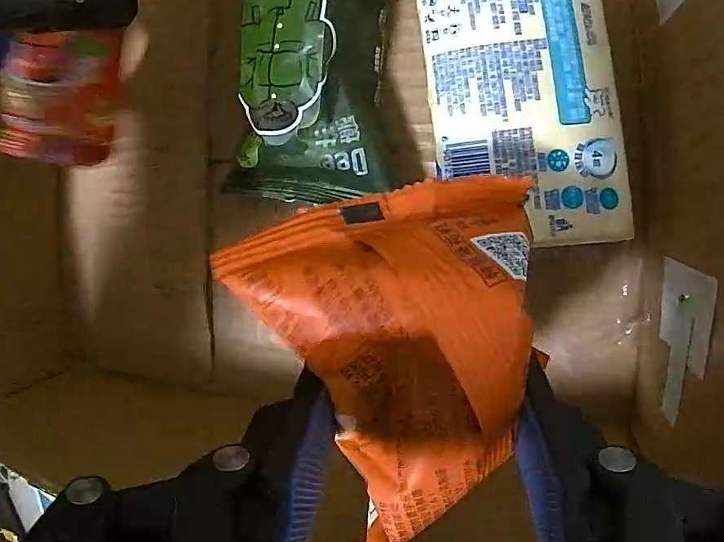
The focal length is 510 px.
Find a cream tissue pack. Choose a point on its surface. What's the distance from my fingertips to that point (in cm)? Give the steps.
Where the fingertips would meet: pixel (426, 370), depth ≈ 12.9 cm
Cream tissue pack: pixel (526, 104), depth ≈ 14.8 cm
Ahead = object depth - fingertip depth = 14.8 - 12.9 = 1.9 cm
Right of the fingertips ≈ 3.1 cm
Down from the fingertips ≈ -7.5 cm
Straight-line distance = √(ahead² + right² + down²) = √(1.9² + 3.1² + (-7.5)²) = 8.3 cm
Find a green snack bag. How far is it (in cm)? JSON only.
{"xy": [303, 61], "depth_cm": 16.6}
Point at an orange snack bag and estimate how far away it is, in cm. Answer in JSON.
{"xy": [400, 316], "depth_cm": 9.1}
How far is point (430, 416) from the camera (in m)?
0.094
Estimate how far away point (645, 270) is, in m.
0.186
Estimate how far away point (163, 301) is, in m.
0.238
